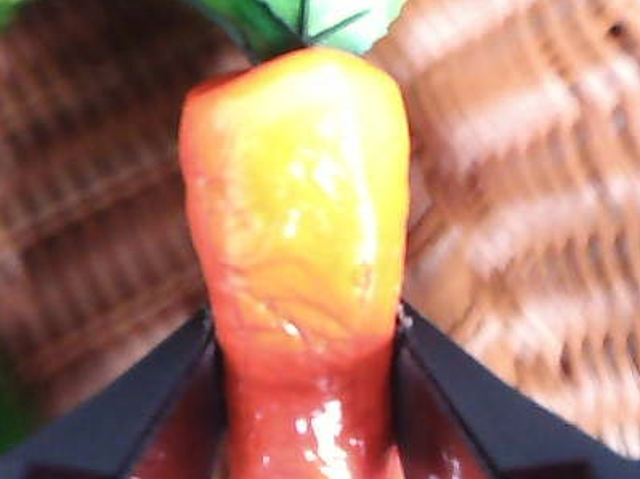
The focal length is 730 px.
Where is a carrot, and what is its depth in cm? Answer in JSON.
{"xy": [292, 141], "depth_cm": 10.2}
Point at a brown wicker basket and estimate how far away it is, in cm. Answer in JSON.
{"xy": [607, 237], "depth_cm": 13.5}
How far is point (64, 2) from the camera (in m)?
0.144
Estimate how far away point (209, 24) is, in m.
0.145
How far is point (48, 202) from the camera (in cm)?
14.4
